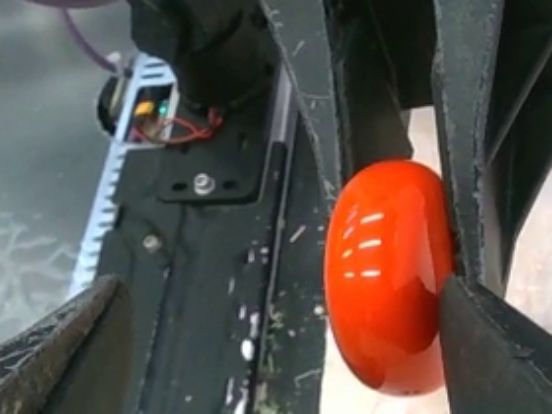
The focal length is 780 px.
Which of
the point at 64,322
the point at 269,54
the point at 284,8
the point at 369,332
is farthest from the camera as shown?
the point at 269,54

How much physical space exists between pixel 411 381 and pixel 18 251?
1.378 feet

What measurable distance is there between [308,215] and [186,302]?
0.306 ft

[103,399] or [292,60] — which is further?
[292,60]

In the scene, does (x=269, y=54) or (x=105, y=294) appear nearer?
(x=105, y=294)

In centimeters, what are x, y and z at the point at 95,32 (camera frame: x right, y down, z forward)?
(-14.7, -14.3, 63.4)

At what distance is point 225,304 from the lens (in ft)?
1.517

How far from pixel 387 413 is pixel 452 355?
0.282 metres

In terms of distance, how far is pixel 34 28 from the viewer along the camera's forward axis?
2.137ft

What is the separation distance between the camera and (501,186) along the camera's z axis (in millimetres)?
177

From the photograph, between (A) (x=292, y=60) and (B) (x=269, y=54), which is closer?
(A) (x=292, y=60)

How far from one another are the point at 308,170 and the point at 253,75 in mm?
77

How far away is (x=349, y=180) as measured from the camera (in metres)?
0.174

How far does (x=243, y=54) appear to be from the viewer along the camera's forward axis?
20.13 inches

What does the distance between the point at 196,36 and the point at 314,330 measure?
0.190 metres

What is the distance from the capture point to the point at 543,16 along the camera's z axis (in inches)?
7.23

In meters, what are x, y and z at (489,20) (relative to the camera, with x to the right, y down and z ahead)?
(0.044, -0.038, 0.156)

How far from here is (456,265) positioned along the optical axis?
0.522 feet

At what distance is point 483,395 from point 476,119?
0.215 feet

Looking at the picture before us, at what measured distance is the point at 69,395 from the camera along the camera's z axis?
10.9 cm

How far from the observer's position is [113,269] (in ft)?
1.619

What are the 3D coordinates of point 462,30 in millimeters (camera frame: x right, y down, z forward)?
(39, -37, 158)

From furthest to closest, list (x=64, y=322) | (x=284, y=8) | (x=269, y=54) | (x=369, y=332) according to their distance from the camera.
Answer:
1. (x=269, y=54)
2. (x=284, y=8)
3. (x=369, y=332)
4. (x=64, y=322)
